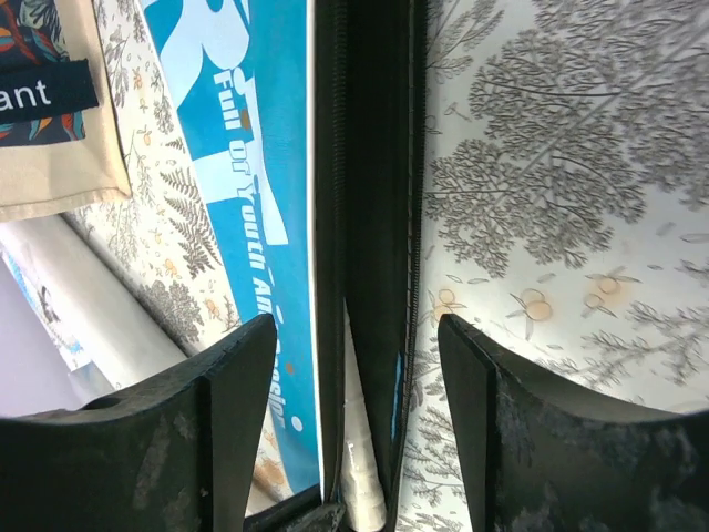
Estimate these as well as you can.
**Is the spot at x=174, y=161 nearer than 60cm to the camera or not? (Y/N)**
Y

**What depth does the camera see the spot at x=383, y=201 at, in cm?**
18.8cm

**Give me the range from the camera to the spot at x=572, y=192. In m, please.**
0.161m

